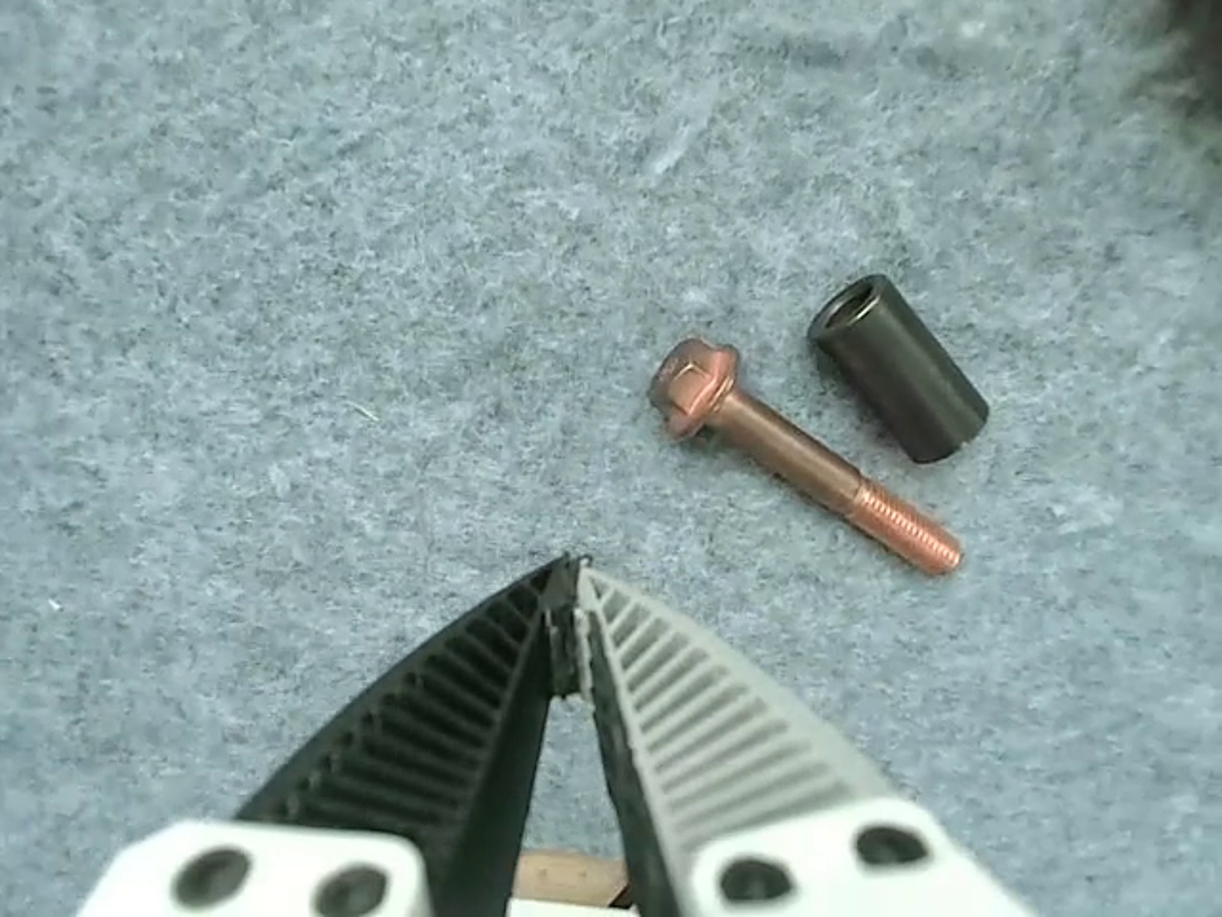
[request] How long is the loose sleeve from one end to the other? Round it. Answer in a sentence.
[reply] The estimated length of the loose sleeve is 4 centimetres.
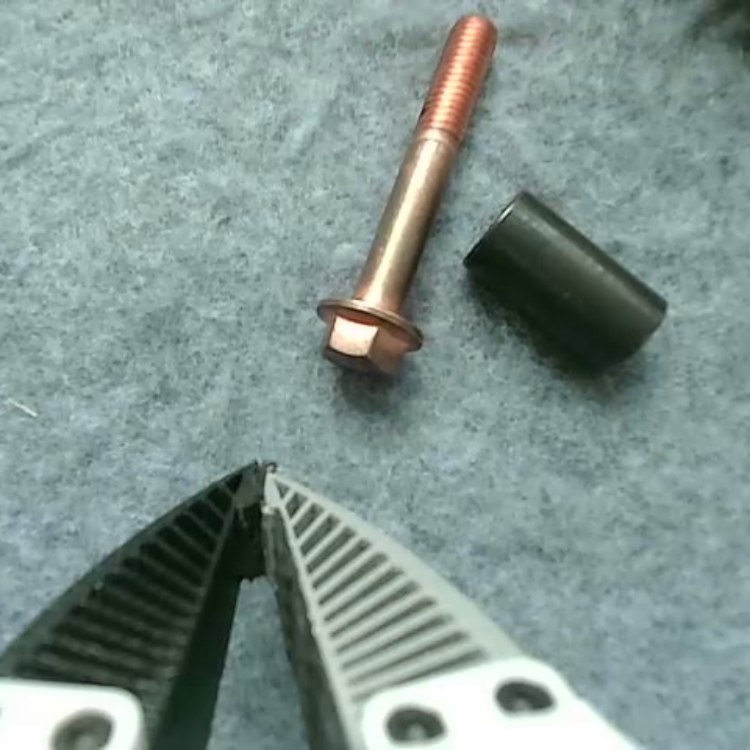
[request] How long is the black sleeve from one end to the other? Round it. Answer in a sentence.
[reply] The estimated length of the black sleeve is 3 centimetres.
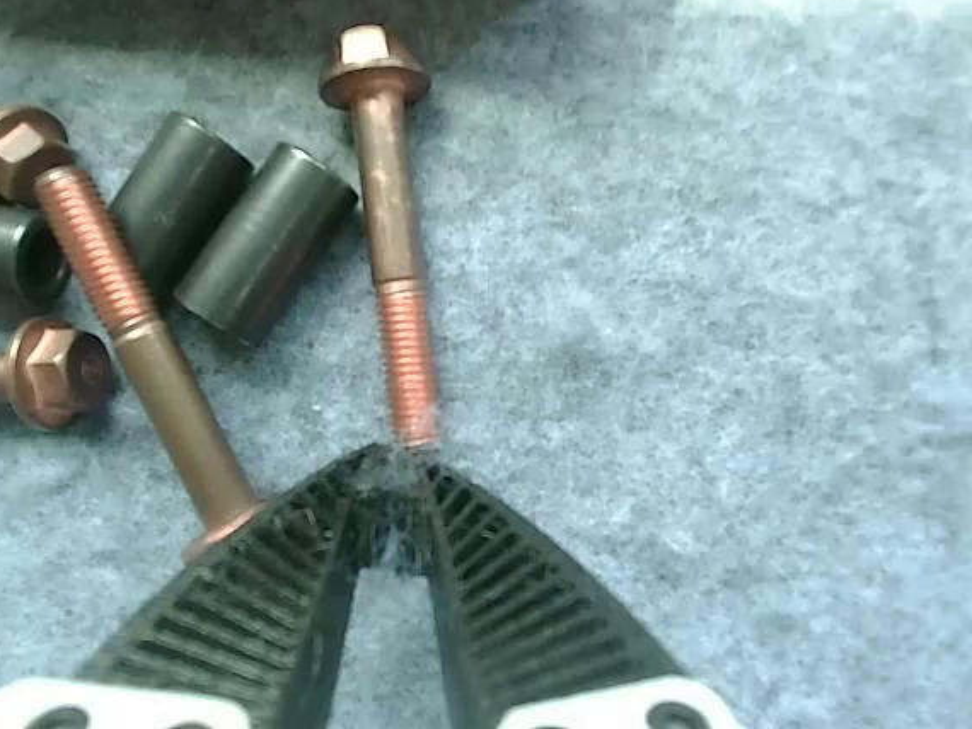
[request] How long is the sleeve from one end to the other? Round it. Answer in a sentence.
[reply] The estimated length of the sleeve is 3 centimetres.
